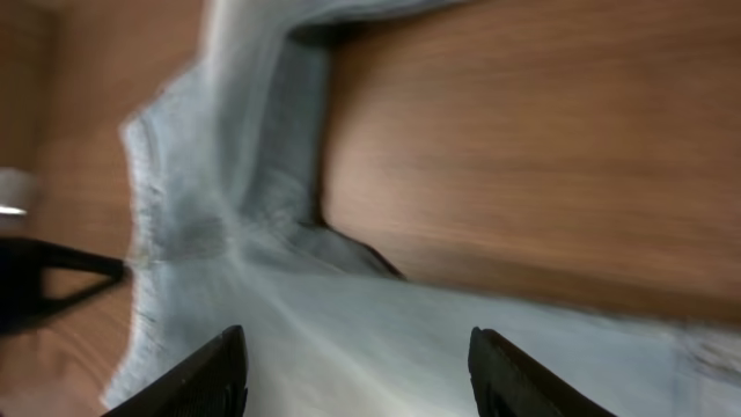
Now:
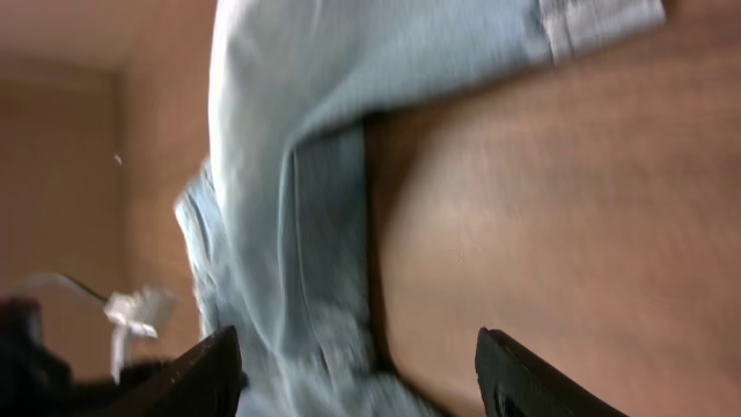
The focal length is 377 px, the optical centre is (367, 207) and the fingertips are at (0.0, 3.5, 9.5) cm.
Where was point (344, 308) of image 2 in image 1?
[295, 177]
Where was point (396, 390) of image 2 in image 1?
[331, 238]
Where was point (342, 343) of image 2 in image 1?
[290, 202]
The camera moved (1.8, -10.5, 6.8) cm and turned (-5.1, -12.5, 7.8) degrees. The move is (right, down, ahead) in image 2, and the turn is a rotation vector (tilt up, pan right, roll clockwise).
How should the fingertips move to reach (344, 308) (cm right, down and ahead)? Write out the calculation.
Same point in image 1: (295, 177)
Lens distortion: small
With the camera's turn undone = (295, 177) rotated by (5.1, 12.5, -7.8) degrees = (372, 148)
Parallax in y = 148 − 308 = -160 px
Pixels from centre = 148 − 207 = -59 px
Depth = (focal length × move down − pixels from centre × move ahead) ÷ parallax = (377 × (-10.5) − (-59) × 6.8) ÷ (-160) = (-3958.5 − (-401.2)) ÷ (-160) = -3557.3 ÷ (-160) = 22.2 cm
Right of the camera = (x − centre x) × depth ÷ focal length = (344 − 367) × 22.2 ÷ 377 = -1.4 cm
Down from the camera = (y − centre y) × depth ÷ focal length = (308 − 207) × 22.2 ÷ 377 = 5.9 cm
From the fingertips = (right, down, depth) − fingertips = (-1.4, 5.9, 22.2) − (0.0, 3.5, 9.5) = (-1.4, 2.4, 12.7) cm
Is that point where the fingertips would close? no
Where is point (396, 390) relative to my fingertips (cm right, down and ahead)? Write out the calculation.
Same point in image 1: (331, 238)
Lens distortion: small
With the camera's turn undone = (331, 238) rotated by (5.1, 12.5, -7.8) degrees = (416, 203)
Parallax in y = 203 − 390 = -187 px
Pixels from centre = 203 − 207 = -4 px
Depth = (focal length × move down − pixels from centre × move ahead) ÷ parallax = (377 × (-10.5) − (-4) × 6.8) ÷ (-187) = (-3958.5 − (-27.2)) ÷ (-187) = -3931.3 ÷ (-187) = 21.0 cm
Right of the camera = (x − centre x) × depth ÷ focal length = (396 − 367) × 21.0 ÷ 377 = 1.6 cm
Down from the camera = (y − centre y) × depth ÷ focal length = (390 − 207) × 21.0 ÷ 377 = 10.2 cm
From the fingertips = (right, down, depth) − fingertips = (1.6, 10.2, 21.0) − (0.0, 3.5, 9.5) = (1.6, 6.7, 11.5) cm
Is that point where the fingertips would close? no
